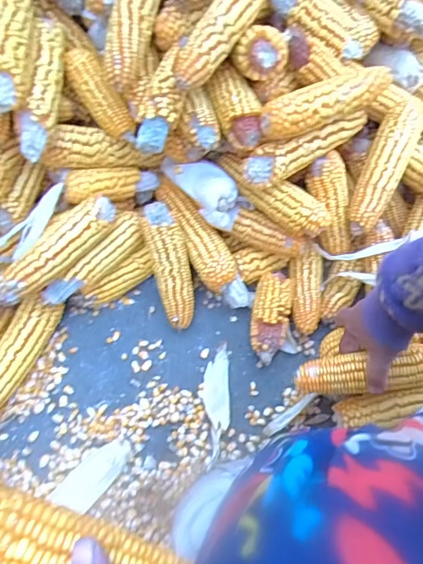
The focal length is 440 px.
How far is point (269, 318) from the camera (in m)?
0.579
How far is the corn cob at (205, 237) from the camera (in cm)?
60.3
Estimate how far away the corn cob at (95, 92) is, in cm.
53.8
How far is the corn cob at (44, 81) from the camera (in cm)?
49.2
